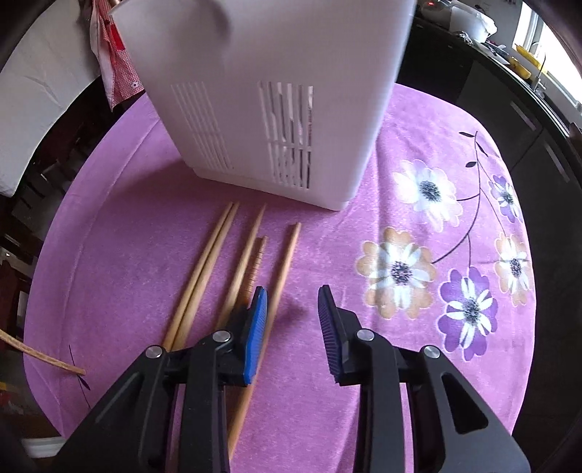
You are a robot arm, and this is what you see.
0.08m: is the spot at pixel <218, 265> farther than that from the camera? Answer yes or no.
yes
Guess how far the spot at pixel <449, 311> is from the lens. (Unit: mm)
125mm
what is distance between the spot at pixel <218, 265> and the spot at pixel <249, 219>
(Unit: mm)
40mm
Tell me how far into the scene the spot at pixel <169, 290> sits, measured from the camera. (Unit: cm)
13.9cm
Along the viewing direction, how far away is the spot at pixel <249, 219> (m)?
0.159m
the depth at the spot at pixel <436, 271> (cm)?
13.7cm
